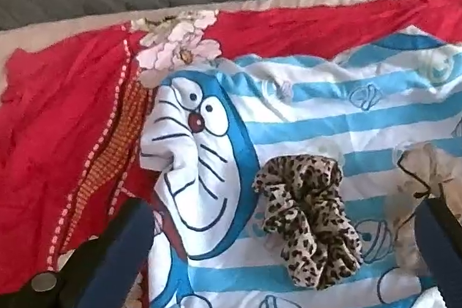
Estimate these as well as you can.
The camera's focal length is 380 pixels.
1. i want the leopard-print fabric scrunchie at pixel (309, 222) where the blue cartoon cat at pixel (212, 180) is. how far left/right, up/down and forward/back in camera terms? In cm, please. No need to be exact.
8 cm left, 2 cm up, 4 cm forward
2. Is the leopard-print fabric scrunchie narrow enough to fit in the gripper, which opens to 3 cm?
no
